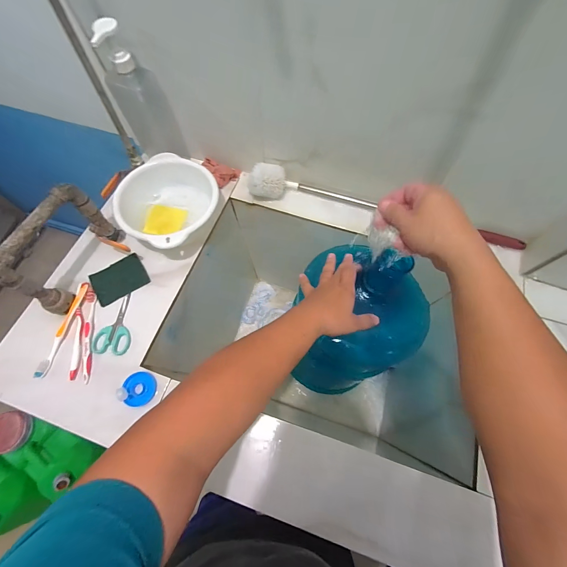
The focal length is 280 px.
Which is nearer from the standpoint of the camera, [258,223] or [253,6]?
[253,6]

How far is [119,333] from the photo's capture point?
51.9 centimetres

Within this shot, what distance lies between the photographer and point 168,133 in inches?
25.14

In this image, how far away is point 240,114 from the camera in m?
0.633

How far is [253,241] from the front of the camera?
95.2 centimetres

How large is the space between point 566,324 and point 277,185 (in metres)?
0.646

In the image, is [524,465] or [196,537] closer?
[524,465]

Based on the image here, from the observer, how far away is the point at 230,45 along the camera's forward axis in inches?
21.46

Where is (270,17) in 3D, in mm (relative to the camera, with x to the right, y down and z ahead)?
(-25, -512, 533)

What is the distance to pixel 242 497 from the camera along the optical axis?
420 millimetres

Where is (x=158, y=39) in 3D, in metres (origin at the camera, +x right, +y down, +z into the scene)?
(-0.229, -0.446, 0.505)

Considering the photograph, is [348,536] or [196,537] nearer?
[348,536]

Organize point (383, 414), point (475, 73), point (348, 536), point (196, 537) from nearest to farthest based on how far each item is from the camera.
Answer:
point (348, 536), point (475, 73), point (196, 537), point (383, 414)

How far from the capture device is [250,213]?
0.907 m

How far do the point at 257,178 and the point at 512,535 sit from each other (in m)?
0.603

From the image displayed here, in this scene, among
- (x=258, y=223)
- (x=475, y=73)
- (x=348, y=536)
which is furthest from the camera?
(x=258, y=223)

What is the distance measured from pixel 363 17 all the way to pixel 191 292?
25.01 inches

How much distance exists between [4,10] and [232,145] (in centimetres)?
83.8

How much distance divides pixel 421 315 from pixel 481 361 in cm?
25.6

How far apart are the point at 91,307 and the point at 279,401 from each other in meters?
0.568

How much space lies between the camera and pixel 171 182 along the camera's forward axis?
615 millimetres

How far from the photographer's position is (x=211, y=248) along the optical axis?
0.635 metres

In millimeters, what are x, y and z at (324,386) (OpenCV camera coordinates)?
(102, 258, 697)
